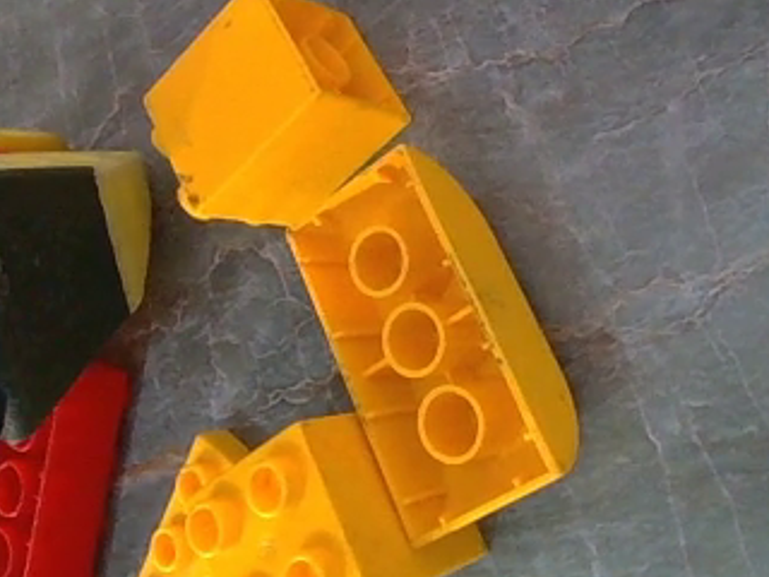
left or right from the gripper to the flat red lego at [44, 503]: left
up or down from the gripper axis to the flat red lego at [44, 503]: down
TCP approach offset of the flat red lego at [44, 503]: 9.1 cm
